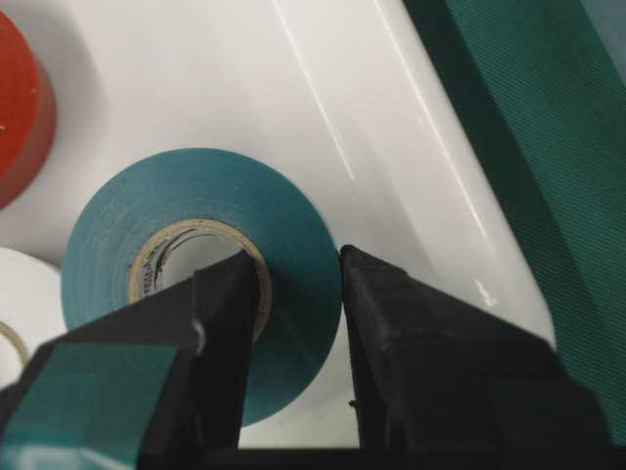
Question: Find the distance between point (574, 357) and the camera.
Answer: ~0.215m

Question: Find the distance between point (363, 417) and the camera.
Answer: ~0.122m

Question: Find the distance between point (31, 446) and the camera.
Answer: ~0.077m

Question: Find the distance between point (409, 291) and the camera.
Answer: ~0.116m

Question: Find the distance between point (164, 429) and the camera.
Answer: ~0.078m

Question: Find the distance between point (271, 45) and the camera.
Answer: ~0.223m

